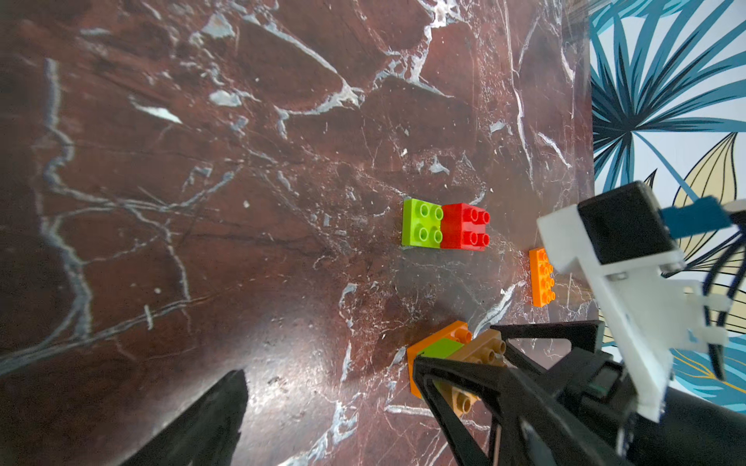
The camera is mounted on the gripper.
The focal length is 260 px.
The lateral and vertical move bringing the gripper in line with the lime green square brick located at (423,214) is 3.8 centimeters to the right and 1.3 centimeters up.
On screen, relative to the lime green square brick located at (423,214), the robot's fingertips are lower.
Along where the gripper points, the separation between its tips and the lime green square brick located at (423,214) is 11.3 centimeters.
